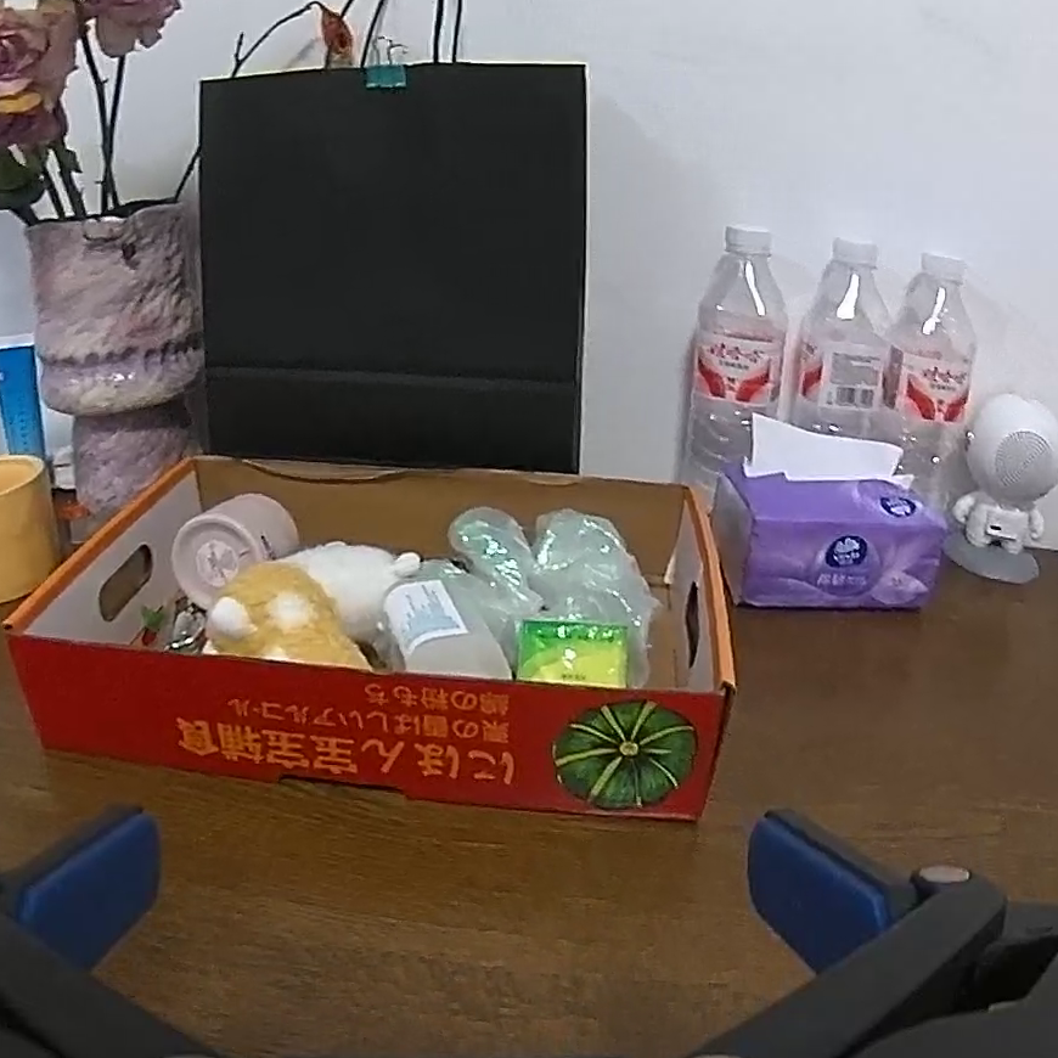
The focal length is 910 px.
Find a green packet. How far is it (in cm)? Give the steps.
Position in the image: (553, 648)
Edges: (518, 647), (628, 656)
Span in pixels = sqrt((628 - 518)^2 + (656 - 647)^2) = 110 px
Physical span: about 5.1 cm
Depth = focal length * physical span / span in pixels = 910 * 5.1 / 110 = 42.2 cm
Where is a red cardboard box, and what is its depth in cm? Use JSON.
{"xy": [472, 742], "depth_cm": 37.7}
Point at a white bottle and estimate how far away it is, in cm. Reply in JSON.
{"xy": [844, 330], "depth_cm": 57.9}
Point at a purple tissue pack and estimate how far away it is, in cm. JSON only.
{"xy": [797, 544], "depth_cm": 53.2}
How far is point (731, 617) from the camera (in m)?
0.548
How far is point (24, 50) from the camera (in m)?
0.421
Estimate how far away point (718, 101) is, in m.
0.559
